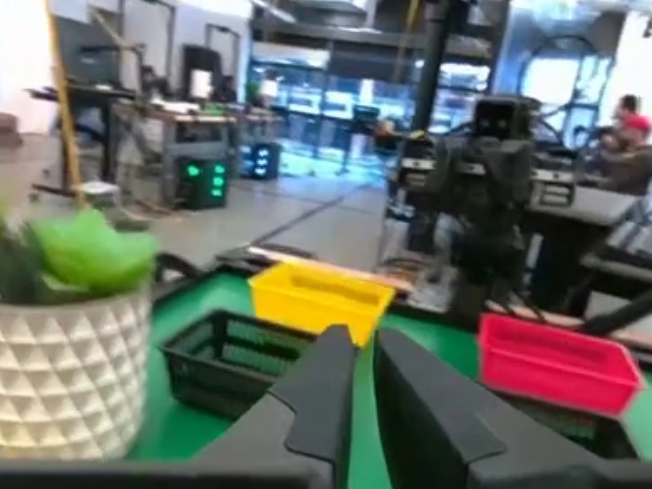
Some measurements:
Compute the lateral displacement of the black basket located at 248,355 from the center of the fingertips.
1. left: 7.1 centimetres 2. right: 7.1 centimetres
1. left: 7.1 centimetres
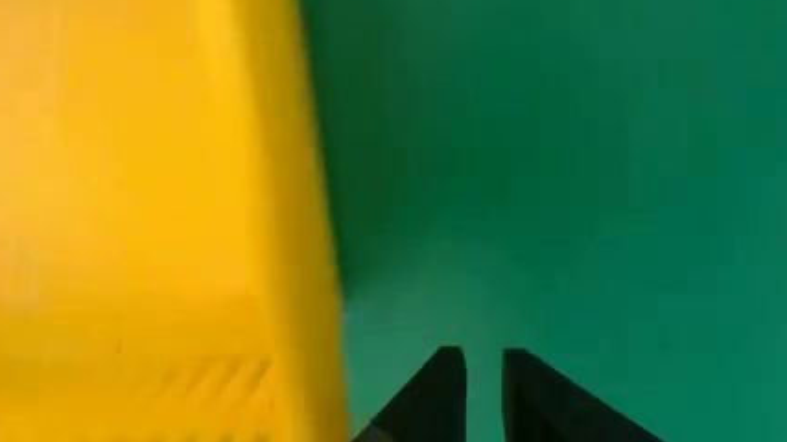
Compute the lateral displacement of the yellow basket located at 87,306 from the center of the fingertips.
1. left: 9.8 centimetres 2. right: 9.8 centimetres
1. left: 9.8 centimetres
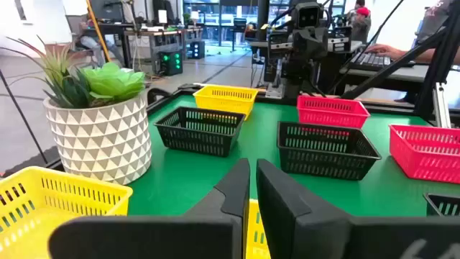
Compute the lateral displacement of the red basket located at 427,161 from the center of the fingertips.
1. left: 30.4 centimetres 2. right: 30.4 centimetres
2. right: 30.4 centimetres
